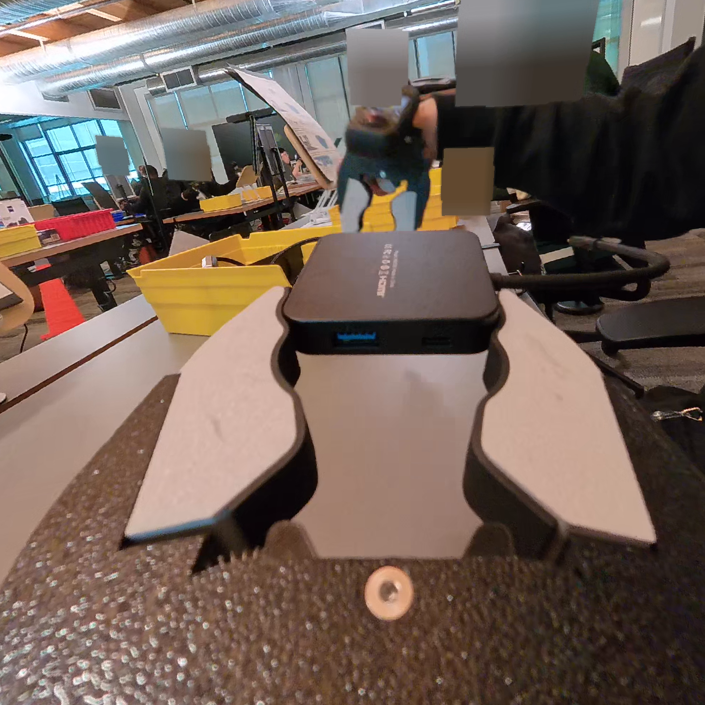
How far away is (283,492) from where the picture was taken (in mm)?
73

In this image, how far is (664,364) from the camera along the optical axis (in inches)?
55.53

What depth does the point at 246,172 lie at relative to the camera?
3588 mm

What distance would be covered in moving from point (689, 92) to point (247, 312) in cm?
42.3

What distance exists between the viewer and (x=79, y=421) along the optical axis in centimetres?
42.9

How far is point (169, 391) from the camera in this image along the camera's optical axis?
0.089 metres

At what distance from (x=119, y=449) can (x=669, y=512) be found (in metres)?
0.094

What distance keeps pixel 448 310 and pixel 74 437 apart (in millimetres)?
418

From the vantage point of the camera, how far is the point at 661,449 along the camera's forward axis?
0.068 m

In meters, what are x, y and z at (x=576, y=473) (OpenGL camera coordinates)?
(0.039, -0.021, -0.066)

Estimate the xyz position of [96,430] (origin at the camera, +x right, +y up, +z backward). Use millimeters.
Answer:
(-237, -70, -407)

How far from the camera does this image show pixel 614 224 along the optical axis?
0.370 meters

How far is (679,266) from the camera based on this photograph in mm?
2166

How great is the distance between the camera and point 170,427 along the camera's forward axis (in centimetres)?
8.1

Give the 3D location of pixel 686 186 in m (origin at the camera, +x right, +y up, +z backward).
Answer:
(0.305, 0.152, -0.314)
